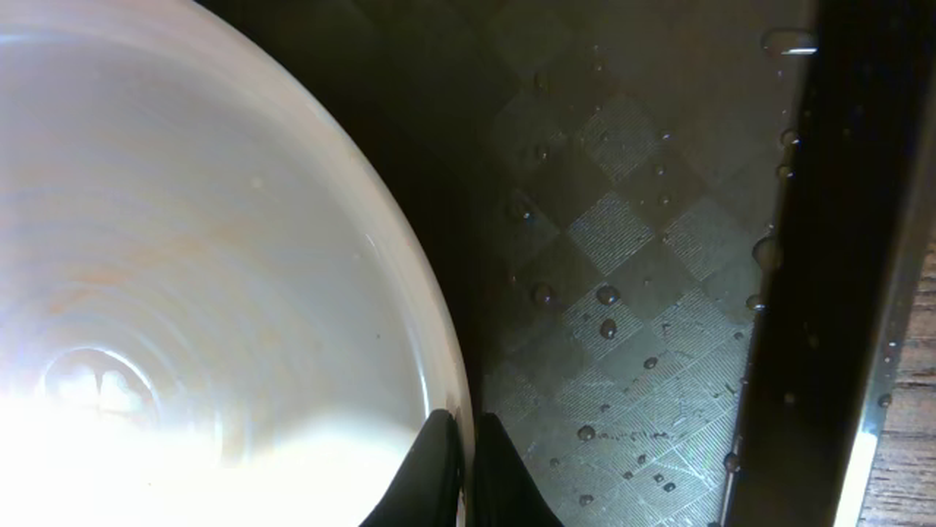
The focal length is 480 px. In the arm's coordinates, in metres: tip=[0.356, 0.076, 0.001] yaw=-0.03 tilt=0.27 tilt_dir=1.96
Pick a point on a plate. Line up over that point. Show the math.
Plate: pixel (220, 293)
Where the gripper would land: (468, 410)
Gap right in the picture ≈ -0.054 m
Gap up in the picture ≈ 0.025 m
Picture right, in the arm's axes = (cos(yaw), sin(yaw)) = (cos(-0.03), sin(-0.03)) = (1.000, -0.030)
Picture up, in the arm's axes = (-sin(yaw), cos(yaw)) = (0.030, 1.000)
Move = gap right × picture right + gap up × picture up = -0.054 × (1.000, -0.030) + 0.025 × (0.030, 1.000) = (-0.053, 0.027) m
Target = tip + move = (0.356, 0.076) + (-0.053, 0.027) = (0.303, 0.103) m
Length of the move = √((-0.053)² + 0.027²) = 0.059 m
Lined up before the move (within 0.02 m)? 0.059 ≥ 0.02, so no
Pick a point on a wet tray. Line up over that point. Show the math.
Wet tray: pixel (629, 293)
Where the gripper would land: (468, 410)
Gap right in the picture ≈ 0.032 m
Gap up in the picture ≈ 0.028 m
Picture right, in the arm's axes = (cos(yaw), sin(yaw)) = (cos(-0.03), sin(-0.03)) = (1.000, -0.030)
Picture up, in the arm's axes = (-sin(yaw), cos(yaw)) = (0.030, 1.000)
Move = gap right × picture right + gap up × picture up = 0.032 × (1.000, -0.030) + 0.028 × (0.030, 1.000) = (0.033, 0.027) m
Target = tip + move = (0.356, 0.076) + (0.033, 0.027) = (0.389, 0.103) m
Length of the move = √(0.033² + 0.027²) = 0.043 m
Lined up before the move (within 0.02 m)? 0.043 ≥ 0.02, so no
